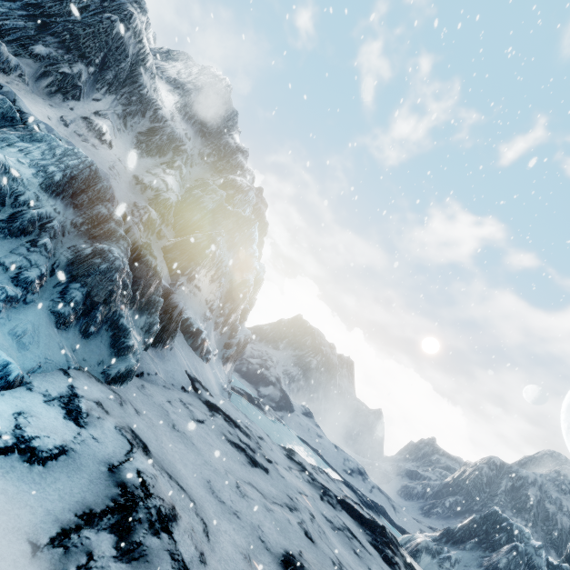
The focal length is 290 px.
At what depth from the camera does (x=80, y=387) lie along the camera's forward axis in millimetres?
7269

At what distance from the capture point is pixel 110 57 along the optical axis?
72.0 feet

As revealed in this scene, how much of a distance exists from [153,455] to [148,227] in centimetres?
1731

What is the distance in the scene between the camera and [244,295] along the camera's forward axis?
92.0 feet

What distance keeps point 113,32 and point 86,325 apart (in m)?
24.3

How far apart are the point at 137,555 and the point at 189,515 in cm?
188

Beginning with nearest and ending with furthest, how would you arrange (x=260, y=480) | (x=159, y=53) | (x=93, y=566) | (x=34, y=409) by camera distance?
(x=93, y=566) → (x=34, y=409) → (x=260, y=480) → (x=159, y=53)

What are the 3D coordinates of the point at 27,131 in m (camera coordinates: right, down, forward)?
(-8.76, -5.23, 9.78)

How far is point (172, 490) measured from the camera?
6448mm

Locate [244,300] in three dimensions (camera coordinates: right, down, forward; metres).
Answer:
(-4.00, 1.47, 28.18)

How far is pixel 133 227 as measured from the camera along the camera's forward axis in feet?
40.4

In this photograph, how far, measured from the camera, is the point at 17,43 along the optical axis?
1730 cm

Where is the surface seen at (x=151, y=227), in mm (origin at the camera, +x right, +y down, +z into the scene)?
(-9847, -4228, 21263)

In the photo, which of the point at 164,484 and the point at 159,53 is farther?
the point at 159,53

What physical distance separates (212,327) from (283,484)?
561 inches

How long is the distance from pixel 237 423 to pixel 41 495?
1193 cm

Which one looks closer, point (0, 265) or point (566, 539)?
point (0, 265)

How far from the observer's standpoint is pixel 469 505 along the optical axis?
57259 mm

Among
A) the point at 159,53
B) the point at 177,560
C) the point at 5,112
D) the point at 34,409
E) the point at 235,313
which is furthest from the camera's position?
the point at 159,53

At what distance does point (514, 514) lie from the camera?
5362 cm

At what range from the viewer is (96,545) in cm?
423

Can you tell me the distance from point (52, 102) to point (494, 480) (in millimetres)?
88599

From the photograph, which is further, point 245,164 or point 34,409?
point 245,164
